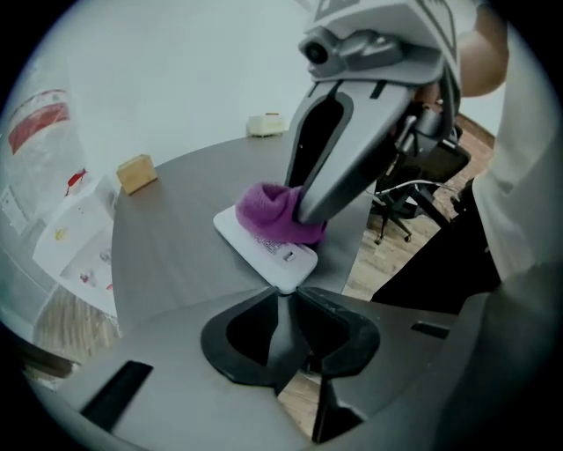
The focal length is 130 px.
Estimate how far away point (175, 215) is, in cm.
18.4
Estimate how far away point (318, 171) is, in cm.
8.8
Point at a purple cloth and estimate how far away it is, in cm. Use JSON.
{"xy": [265, 210], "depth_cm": 9.2}
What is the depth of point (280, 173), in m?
0.292
